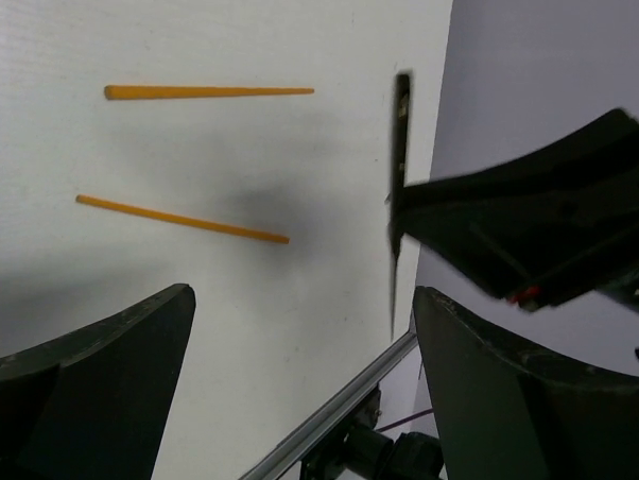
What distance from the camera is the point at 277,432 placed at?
17.26 inches

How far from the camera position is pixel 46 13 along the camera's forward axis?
0.632 feet

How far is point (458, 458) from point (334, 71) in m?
0.358

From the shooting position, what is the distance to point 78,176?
8.61 inches

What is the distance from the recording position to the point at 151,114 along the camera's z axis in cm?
24.7

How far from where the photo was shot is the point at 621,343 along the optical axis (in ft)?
2.031

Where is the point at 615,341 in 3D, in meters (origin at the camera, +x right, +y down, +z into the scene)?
(0.446, 0.153, 0.622)

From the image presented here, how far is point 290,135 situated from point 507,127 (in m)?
0.436

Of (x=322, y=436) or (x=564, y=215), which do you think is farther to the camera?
(x=322, y=436)

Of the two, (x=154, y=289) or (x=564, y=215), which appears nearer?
(x=564, y=215)

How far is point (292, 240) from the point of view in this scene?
15.34 inches

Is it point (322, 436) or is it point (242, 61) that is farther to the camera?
point (322, 436)

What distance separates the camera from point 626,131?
0.197m

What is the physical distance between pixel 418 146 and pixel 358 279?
22.0 cm

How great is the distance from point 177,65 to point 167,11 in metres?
0.029

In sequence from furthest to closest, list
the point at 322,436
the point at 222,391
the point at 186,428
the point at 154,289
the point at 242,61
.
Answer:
the point at 322,436 > the point at 222,391 > the point at 186,428 > the point at 242,61 > the point at 154,289

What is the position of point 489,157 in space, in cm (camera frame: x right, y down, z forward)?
(27.3, -13.2, 66.8)

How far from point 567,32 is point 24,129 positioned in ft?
2.175

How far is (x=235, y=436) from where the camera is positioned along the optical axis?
1.242 ft

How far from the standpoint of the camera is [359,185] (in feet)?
1.555

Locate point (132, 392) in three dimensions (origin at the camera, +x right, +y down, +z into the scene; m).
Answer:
(-0.046, 0.038, 0.101)

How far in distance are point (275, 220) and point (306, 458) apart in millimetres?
305

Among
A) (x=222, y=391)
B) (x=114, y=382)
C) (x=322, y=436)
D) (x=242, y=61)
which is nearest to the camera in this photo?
(x=114, y=382)
